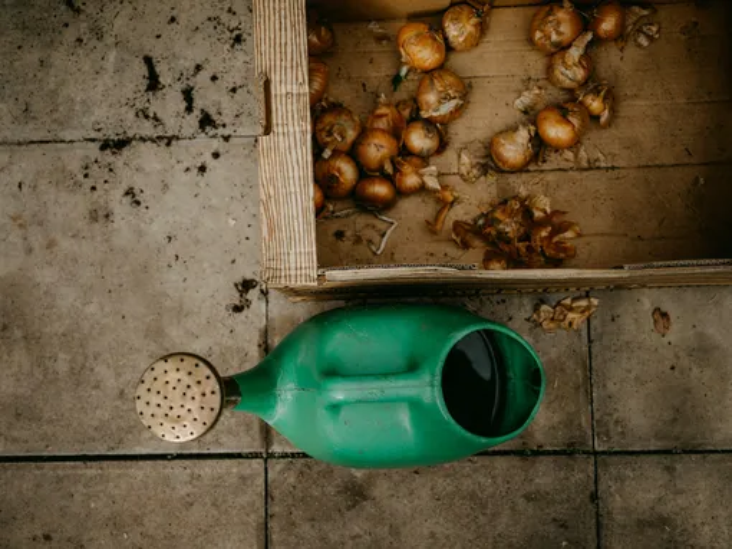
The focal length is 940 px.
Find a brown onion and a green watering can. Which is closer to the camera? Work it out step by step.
Brown onion: pixel (571, 65), depth ≈ 126.6 cm
Green watering can: pixel (365, 388), depth ≈ 99.5 cm
Compare the depths: 99.5 < 126.6
Closer: green watering can
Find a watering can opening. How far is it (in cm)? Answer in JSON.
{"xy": [491, 383], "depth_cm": 109.4}
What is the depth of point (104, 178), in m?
1.387
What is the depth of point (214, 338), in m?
1.360
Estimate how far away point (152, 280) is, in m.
1.371
